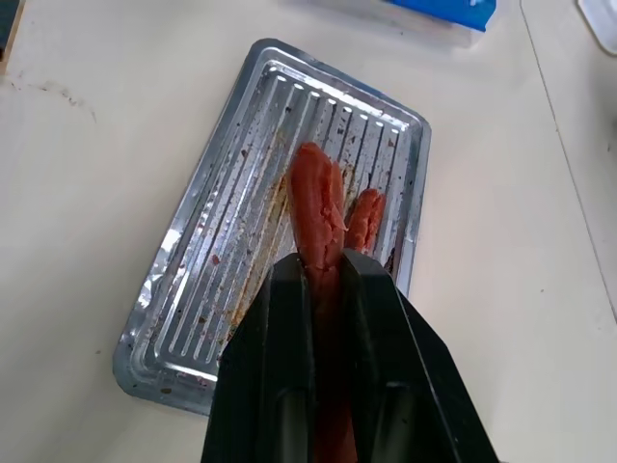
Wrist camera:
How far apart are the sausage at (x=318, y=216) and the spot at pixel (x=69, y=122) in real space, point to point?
Approx. 0.188 m.
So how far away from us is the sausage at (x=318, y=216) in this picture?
Approx. 0.091 m.
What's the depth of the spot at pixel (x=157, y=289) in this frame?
Approx. 0.186 m.
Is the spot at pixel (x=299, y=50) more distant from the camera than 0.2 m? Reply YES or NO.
YES.
